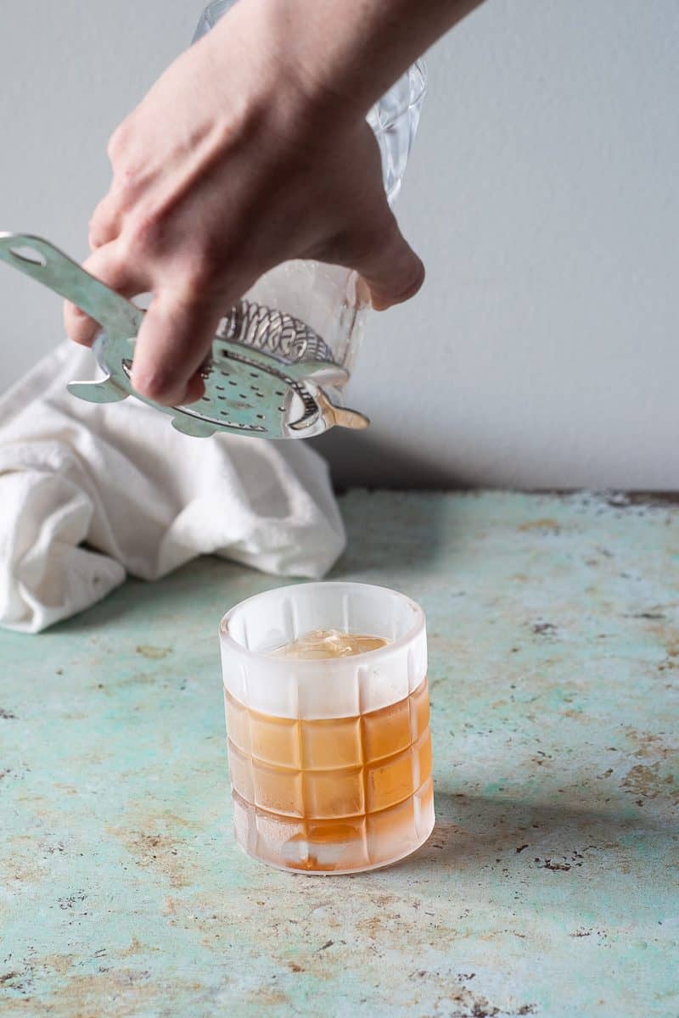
**Question:** Ranking the surface at x=369, y=58 and the frosted glass rim seen at x=327, y=662 by distance from the camera, which comes out farther?
**Answer:** The frosted glass rim seen at x=327, y=662

**Question:** Between the surface at x=245, y=360 and the surface at x=552, y=644, what's closest to the camera?
**Answer:** The surface at x=245, y=360

**Question:** How far off is the clear glass tumbler seen at x=328, y=731 from whoever took this picture?
**Answer:** 25.8 in

**Question:** Report the depth value at the surface at x=334, y=806.
**Answer:** 26.1 in

**Question:** What distance is there between the frosted glass rim seen at x=327, y=662 and the clear glass tumbler seen at x=328, y=731?
**Answer:** 1.1 in

